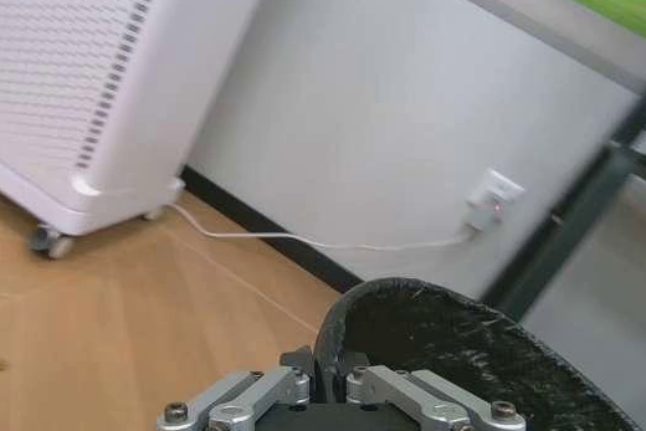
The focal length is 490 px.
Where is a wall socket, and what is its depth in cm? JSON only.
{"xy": [490, 201], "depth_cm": 104.2}
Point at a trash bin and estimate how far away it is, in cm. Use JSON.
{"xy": [485, 360], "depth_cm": 30.6}
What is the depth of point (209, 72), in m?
0.851
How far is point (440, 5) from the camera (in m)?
1.003
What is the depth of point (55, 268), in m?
0.770
